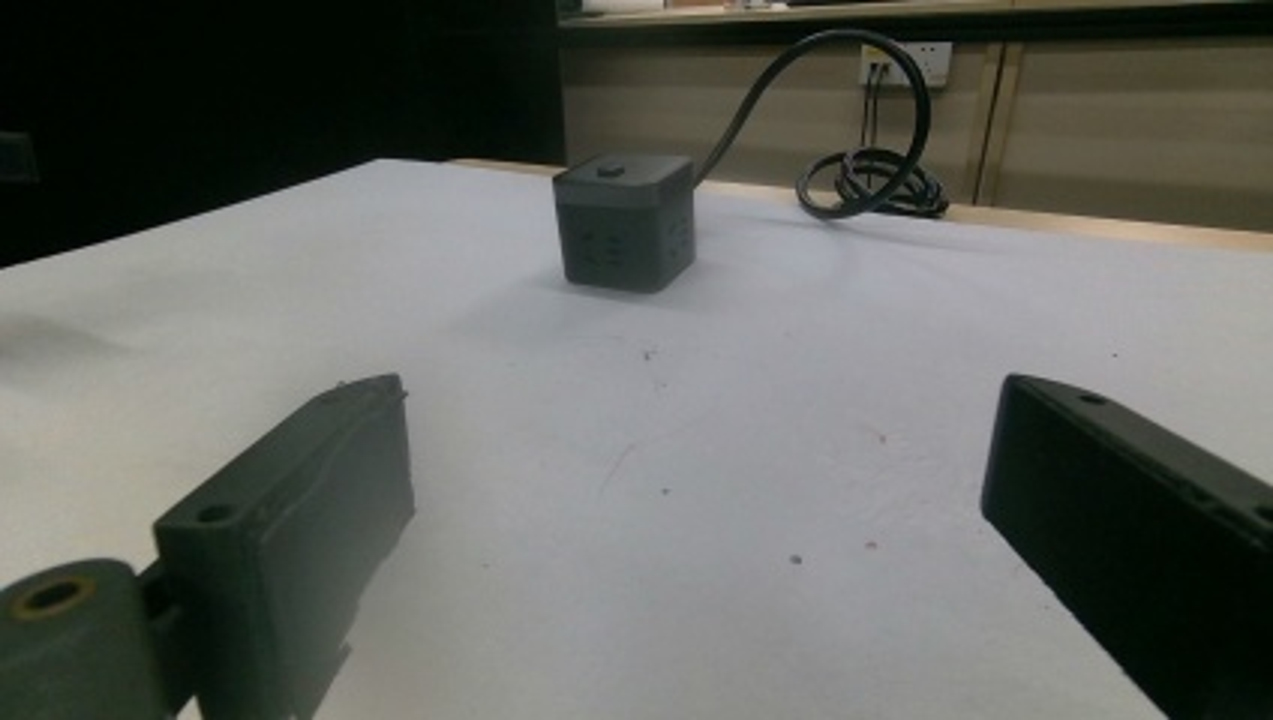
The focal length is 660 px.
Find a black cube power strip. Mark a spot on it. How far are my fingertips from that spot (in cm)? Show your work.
Where the fingertips would meet: at (687, 397), depth ≈ 11.2 cm
Black cube power strip: at (625, 193), depth ≈ 31.4 cm
Forward = object depth - fingertip depth = 31.4 - 11.2 = 20.2 cm
Right of the fingertips ≈ -1.3 cm
Down from the fingertips ≈ -8.6 cm
Distance = √(forward² + right² + down²) = √(20.2² + (-1.3)² + (-8.6)²) = 22.0 cm
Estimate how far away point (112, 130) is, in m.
0.73
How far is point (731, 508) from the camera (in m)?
0.20
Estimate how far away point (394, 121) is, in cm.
103.1
